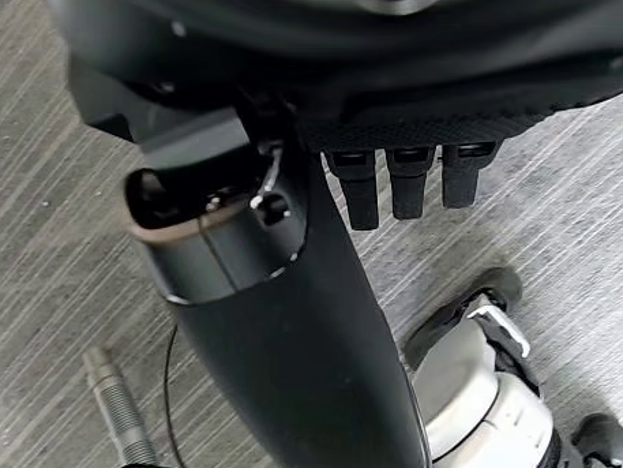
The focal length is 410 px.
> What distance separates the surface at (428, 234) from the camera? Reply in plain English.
In this image, the depth of the surface at (428, 234) is roughly 56.1 centimeters.
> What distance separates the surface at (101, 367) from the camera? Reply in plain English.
In this image, the depth of the surface at (101, 367) is roughly 68.9 centimeters.
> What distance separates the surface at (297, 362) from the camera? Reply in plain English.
In this image, the depth of the surface at (297, 362) is roughly 7.4 centimeters.
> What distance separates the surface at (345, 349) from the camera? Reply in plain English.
In this image, the depth of the surface at (345, 349) is roughly 7.6 centimeters.
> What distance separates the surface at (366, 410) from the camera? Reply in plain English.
In this image, the depth of the surface at (366, 410) is roughly 8.1 centimeters.
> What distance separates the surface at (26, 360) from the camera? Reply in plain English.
In this image, the depth of the surface at (26, 360) is roughly 73.4 centimeters.
